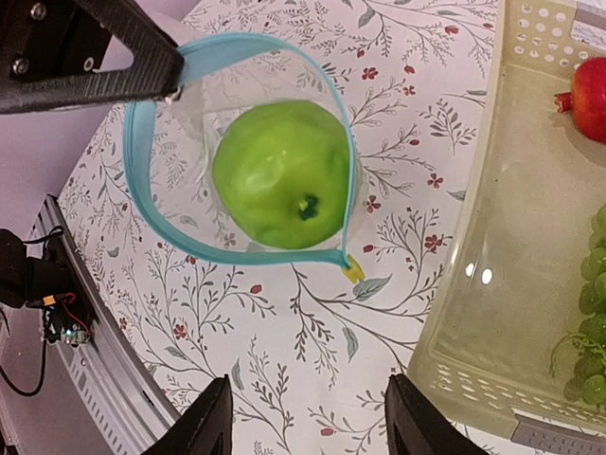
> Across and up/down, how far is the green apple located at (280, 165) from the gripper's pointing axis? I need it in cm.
1 cm left, then 5 cm up
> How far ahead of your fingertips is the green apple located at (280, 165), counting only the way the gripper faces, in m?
0.07 m
